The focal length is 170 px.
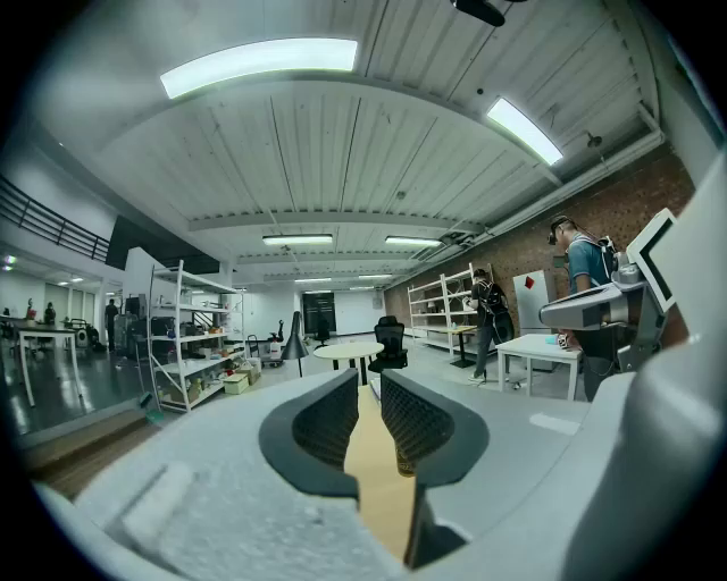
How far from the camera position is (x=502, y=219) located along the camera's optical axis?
271.8cm

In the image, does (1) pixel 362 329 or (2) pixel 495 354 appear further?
(1) pixel 362 329

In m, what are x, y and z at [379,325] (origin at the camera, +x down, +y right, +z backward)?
(0.581, 0.229, -2.679)

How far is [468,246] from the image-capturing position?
11.673ft

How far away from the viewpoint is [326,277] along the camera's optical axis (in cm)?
502.8

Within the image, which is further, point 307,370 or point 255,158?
point 307,370

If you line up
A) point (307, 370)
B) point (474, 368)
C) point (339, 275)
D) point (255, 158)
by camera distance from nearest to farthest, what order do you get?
point (255, 158) < point (474, 368) < point (307, 370) < point (339, 275)

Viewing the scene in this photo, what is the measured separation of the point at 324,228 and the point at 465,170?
239.6 centimetres

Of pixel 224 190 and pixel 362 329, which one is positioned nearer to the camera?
pixel 224 190

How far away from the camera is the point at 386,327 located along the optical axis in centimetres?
260.6

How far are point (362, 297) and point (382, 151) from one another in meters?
4.33

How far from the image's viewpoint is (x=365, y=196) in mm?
2248

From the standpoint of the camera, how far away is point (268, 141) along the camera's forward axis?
117.8cm

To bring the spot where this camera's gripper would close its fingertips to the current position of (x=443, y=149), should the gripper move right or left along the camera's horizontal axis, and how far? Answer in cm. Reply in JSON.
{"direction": "right", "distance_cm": 83.1}

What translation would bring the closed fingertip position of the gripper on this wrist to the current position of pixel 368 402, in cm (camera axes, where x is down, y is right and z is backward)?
(54.1, 0.8, -68.9)

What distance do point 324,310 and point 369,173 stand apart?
4.28 m

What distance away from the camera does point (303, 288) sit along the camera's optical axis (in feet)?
16.82

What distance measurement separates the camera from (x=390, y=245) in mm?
4040

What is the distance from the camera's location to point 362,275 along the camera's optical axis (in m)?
5.10

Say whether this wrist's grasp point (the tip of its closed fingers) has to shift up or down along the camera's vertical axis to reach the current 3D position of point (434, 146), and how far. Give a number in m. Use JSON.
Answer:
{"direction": "up", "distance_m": 1.551}

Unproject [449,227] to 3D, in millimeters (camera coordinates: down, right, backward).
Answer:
(-1152, 1572, -2940)

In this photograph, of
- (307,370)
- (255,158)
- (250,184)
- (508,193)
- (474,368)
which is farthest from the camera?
(307,370)

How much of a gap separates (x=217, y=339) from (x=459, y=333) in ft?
14.75

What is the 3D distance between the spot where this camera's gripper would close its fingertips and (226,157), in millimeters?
2252

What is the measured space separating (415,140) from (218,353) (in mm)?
4046

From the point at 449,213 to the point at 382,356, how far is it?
273.9 centimetres

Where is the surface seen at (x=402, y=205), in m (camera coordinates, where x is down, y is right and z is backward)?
(-1.310, 0.586, -2.525)
